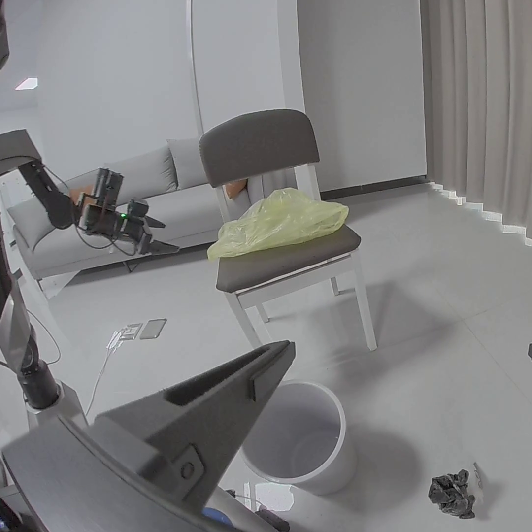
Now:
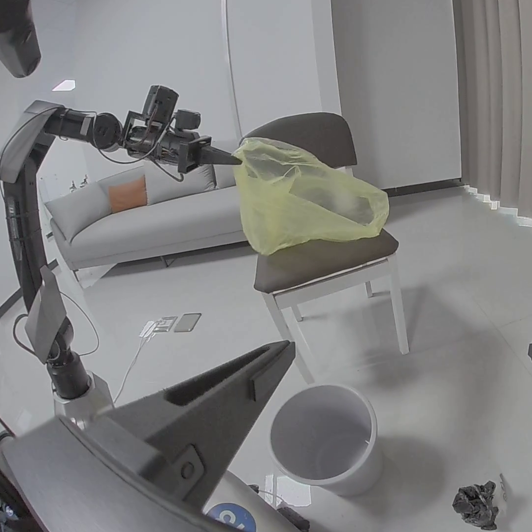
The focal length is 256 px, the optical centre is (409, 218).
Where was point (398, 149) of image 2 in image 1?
[363, 146]
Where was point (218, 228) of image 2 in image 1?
[181, 230]
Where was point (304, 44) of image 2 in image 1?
[269, 39]
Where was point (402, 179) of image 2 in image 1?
[366, 176]
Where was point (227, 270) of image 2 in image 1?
[191, 273]
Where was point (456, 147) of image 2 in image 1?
[422, 144]
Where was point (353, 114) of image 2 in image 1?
[317, 111]
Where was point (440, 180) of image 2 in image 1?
[405, 177]
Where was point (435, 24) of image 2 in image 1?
[401, 22]
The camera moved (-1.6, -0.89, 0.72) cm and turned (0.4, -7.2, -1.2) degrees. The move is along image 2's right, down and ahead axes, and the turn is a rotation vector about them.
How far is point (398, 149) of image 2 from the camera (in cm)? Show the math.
In image 1: (363, 146)
Lens distortion: small
Without the rotation = (363, 146) rotated by (-0.4, 7.2, 1.2) degrees = (397, 148)
Parallax in x = 397 − 398 = -1 px, too small to triangulate
Depth ≈ 233.6 cm
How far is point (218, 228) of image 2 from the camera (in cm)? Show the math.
In image 1: (181, 230)
Lens distortion: too large to triangulate
Depth ≈ 145.3 cm
